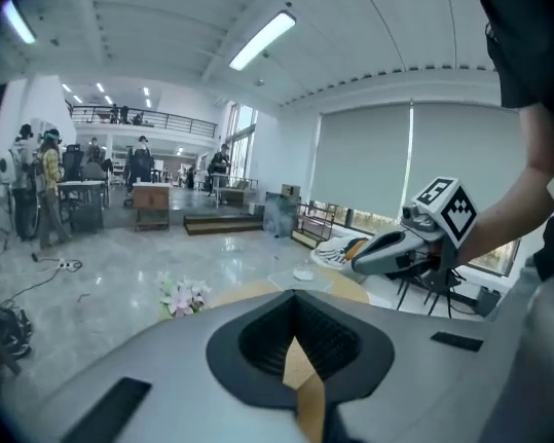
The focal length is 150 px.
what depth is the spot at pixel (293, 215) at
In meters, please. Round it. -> 2.94 meters from the camera.
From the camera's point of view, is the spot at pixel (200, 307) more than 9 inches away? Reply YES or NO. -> YES.
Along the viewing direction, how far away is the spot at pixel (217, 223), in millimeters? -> I'd estimate 2917 millimeters.
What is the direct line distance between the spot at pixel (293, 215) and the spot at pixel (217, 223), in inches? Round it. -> Roughly 58 inches in a straight line.
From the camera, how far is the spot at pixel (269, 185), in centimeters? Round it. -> It's about 391 centimeters away.
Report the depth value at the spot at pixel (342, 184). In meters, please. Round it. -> 2.53 meters, roughly.
